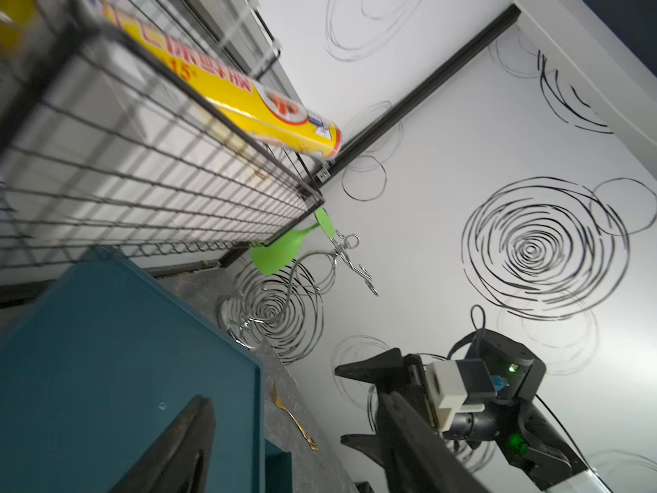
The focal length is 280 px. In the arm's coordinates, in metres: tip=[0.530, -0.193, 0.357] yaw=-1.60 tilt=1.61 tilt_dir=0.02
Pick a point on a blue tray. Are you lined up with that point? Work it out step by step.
Blue tray: at (57, 411)
Spot straight below the gripper: below the picture
Gap right in the picture: about -0.048 m
Gap up in the picture: about 0.038 m
Picture right, in the arm's axes = (cos(yaw), sin(yaw)) = (cos(-1.60), sin(-1.60)) = (-0.029, -1.000)
Picture up, in the arm's axes = (-sin(yaw), cos(yaw)) = (1.000, -0.029)
Move = gap right * picture right + gap up * picture up = -0.048 * (-0.029, -1.000) + 0.038 * (1.000, -0.029) = (0.039, 0.047) m
Goal = tip + move = (0.530, -0.193) + (0.039, 0.047) = (0.569, -0.146) m
Distance to move = sqrt(0.039^2 + 0.047^2) = 0.061 m
Lined up (within 0.02 m)? 0.061 >= 0.02, so no
